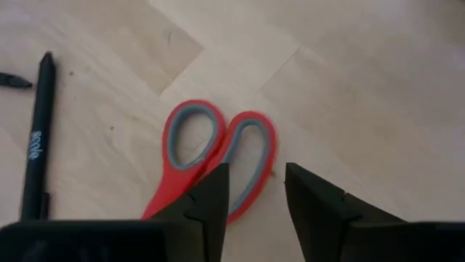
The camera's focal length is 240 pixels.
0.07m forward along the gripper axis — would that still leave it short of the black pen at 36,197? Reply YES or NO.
NO
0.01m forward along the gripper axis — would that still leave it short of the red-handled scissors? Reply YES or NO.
YES
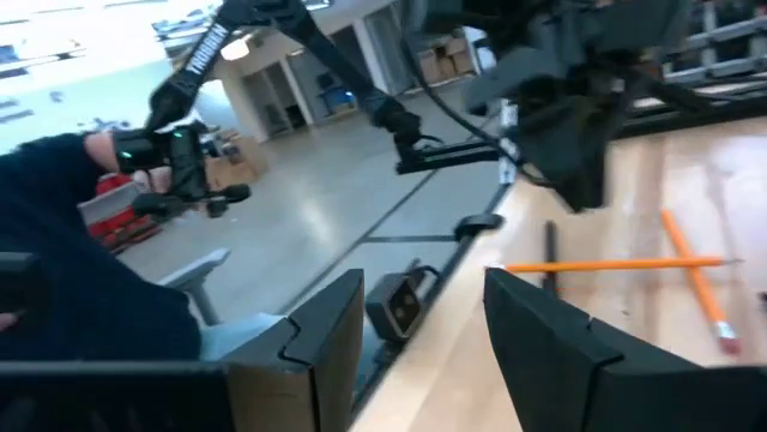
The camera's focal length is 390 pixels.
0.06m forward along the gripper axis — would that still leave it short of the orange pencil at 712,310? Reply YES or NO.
YES
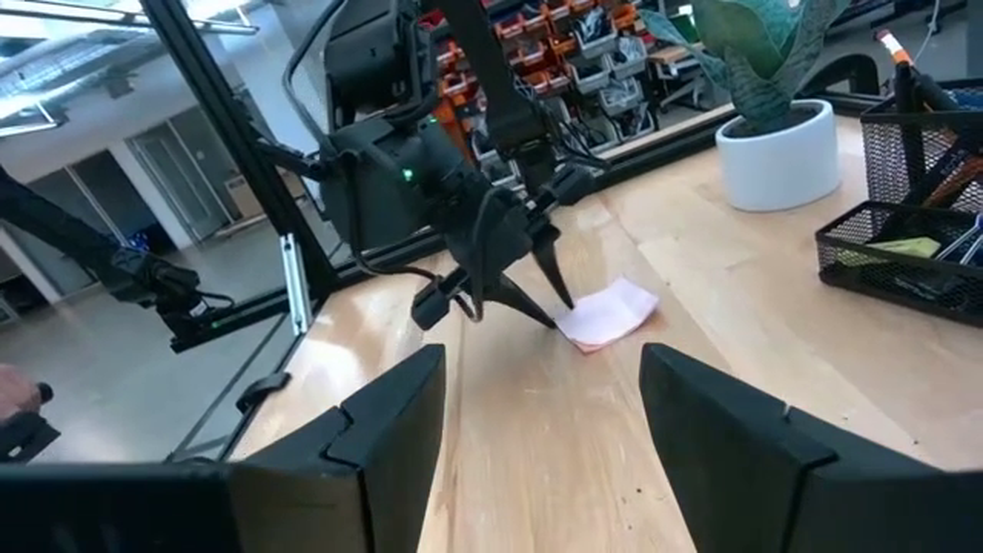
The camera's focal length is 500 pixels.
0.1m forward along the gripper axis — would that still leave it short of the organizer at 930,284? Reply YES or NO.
YES
